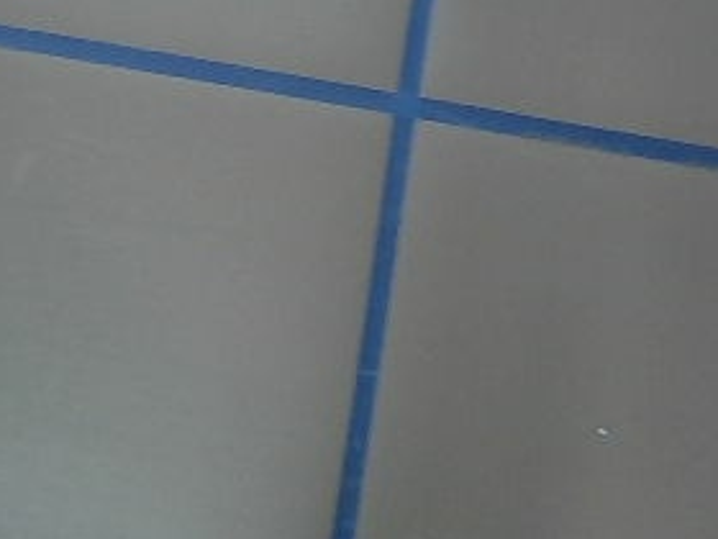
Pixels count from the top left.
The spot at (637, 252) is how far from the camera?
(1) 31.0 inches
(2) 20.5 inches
2
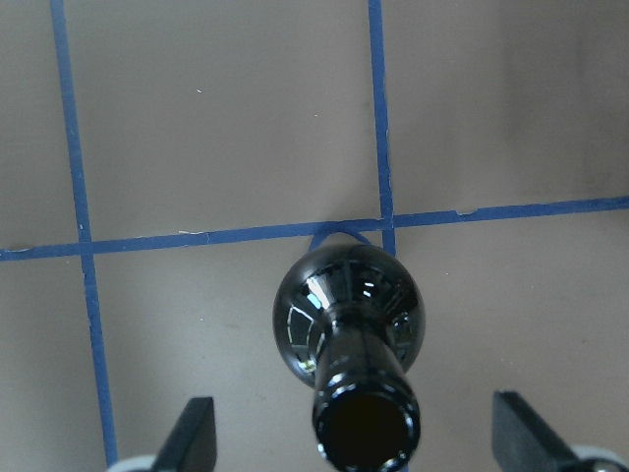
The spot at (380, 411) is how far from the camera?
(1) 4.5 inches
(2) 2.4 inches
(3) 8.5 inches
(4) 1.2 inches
1
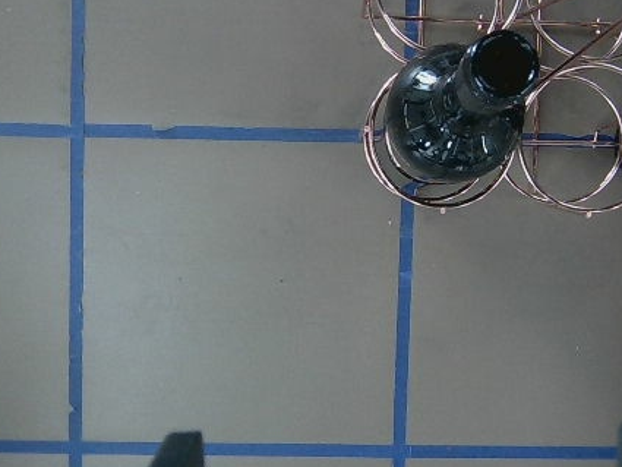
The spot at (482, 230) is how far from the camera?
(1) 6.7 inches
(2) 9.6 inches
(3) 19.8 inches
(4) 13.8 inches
3
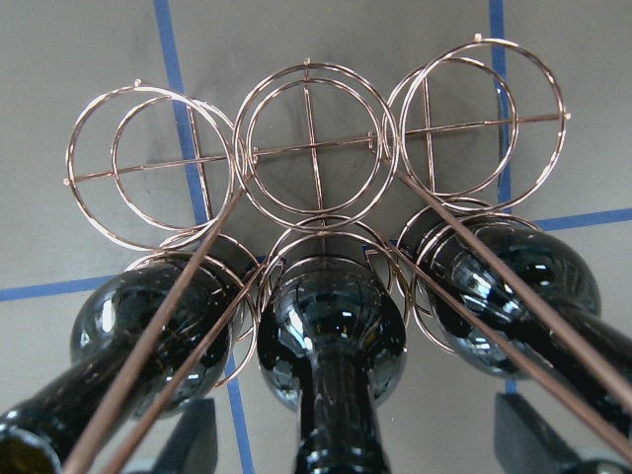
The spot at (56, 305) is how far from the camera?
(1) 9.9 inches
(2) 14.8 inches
2
